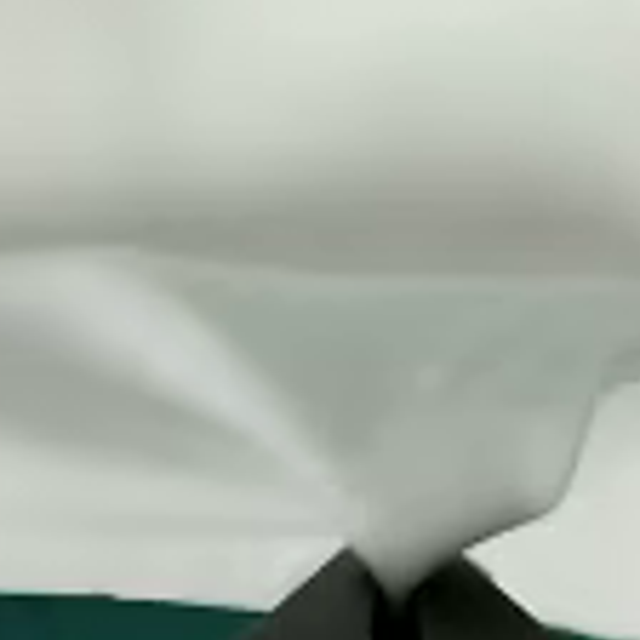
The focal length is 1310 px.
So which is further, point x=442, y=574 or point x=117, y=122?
Point x=117, y=122 is deeper.
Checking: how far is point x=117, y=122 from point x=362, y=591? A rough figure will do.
My estimate is 125 mm.
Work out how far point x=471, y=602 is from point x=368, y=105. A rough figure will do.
approx 112 mm
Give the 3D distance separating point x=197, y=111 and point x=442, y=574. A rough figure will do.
I get 117 mm.
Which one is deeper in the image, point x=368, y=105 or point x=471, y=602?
It's point x=368, y=105.
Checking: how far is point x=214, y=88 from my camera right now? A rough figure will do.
Close to 235 mm.
